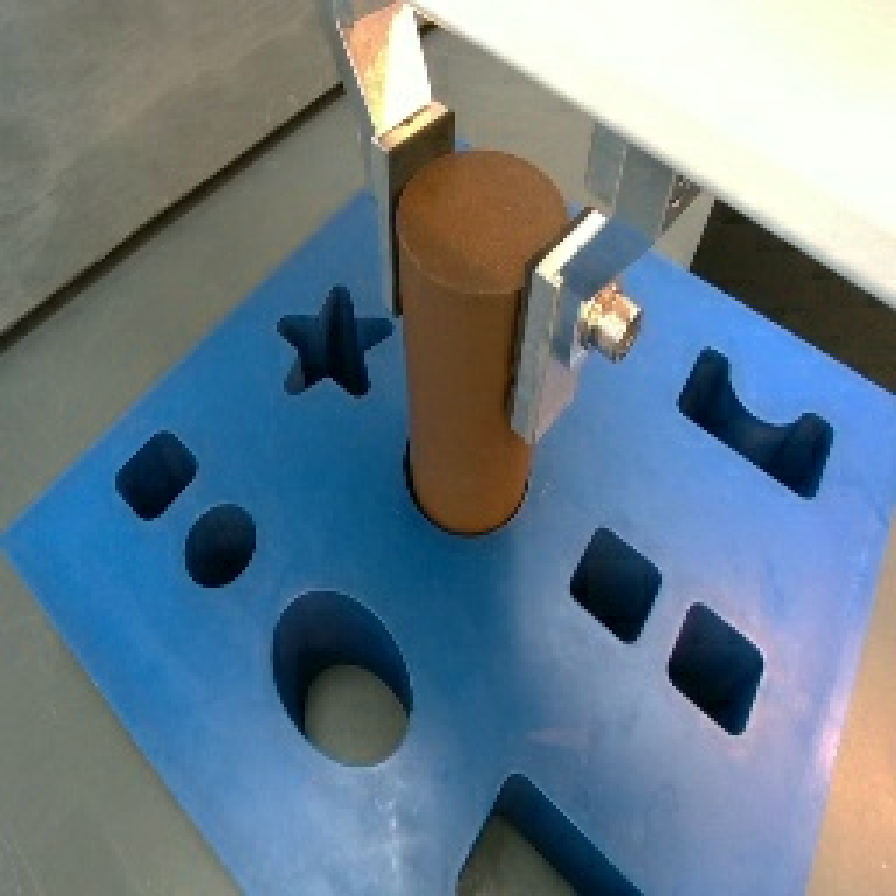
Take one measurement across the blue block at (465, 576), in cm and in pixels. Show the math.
Physical span ≈ 25.6 cm
Edges: (50, 491), (856, 657)
Span in pixels = sqrt((856 - 50)^2 + (657 - 491)^2) = 823 px
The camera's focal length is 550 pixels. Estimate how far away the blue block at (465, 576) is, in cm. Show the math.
Depth = focal length * physical span / span in pixels = 550 * 25.6 / 823 = 17.1 cm
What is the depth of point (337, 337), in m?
0.236
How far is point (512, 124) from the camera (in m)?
0.377
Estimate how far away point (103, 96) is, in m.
0.298
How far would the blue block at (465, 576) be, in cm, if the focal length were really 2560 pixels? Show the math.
Depth = focal length * physical span / span in pixels = 2560 * 25.6 / 823 = 79.6 cm
